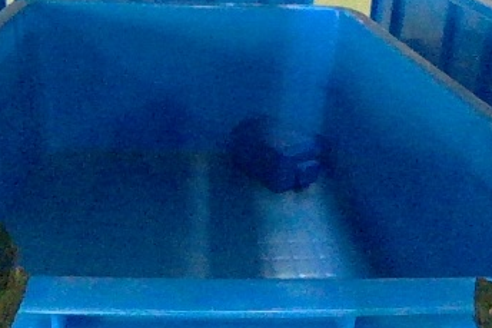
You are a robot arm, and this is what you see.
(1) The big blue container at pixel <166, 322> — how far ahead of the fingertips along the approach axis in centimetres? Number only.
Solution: 3.4
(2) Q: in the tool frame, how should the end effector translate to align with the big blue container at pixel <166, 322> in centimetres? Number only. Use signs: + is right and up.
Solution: -2.1, -5.7
